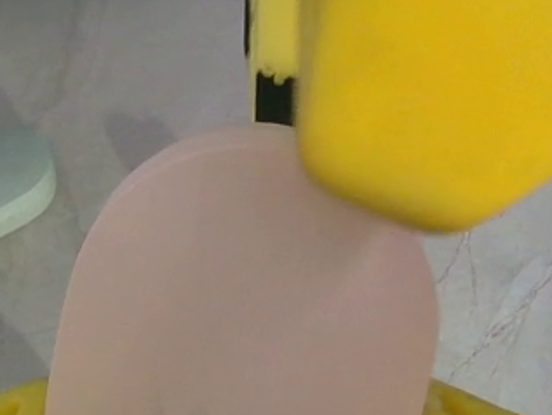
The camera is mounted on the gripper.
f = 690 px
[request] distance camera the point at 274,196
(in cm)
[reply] 7.2cm
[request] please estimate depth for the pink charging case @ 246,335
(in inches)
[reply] 2.8in
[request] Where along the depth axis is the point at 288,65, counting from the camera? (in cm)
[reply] 10.9cm
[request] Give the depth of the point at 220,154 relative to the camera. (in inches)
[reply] 2.8in
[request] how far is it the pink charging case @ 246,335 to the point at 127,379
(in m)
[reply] 0.013m
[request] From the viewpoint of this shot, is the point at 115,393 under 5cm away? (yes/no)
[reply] No
